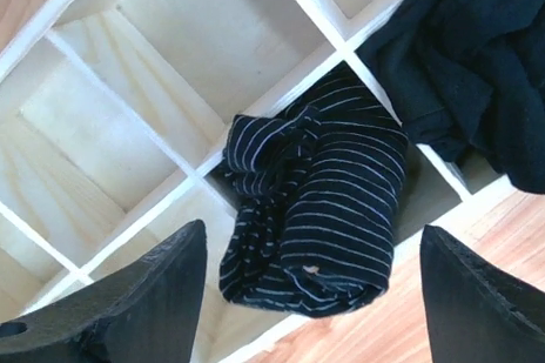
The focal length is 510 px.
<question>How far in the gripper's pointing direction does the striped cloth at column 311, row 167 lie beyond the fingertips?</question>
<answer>1.7 in from the fingertips.</answer>
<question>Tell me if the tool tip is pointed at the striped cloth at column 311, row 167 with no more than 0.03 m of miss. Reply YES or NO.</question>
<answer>YES.</answer>
